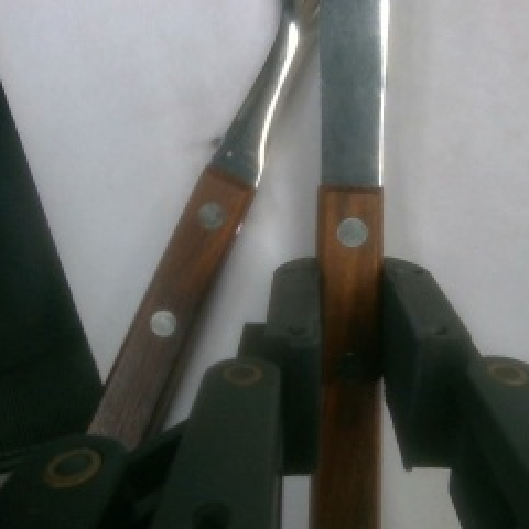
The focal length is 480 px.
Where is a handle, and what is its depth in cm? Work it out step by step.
Location: (142, 380)
Endpoints: (144, 297), (195, 317)
Size in the image = √((195 - 144)² + (317 - 297)²) = 55 px
True size ≈ 1.3 cm
Depth = focal length × true size / size in the image = 480 × 1.3 / 55 = 11.3 cm
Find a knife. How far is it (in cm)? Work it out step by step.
Location: (340, 206)
Endpoints: (320, 263), (382, 265)
Size in the image = √((382 - 320)² + (265 - 263)²) = 62 px
True size ≈ 1.1 cm
Depth = focal length × true size / size in the image = 480 × 1.1 / 62 = 8.5 cm
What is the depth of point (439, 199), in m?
0.124
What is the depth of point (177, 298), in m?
0.113
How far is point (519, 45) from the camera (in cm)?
12.4
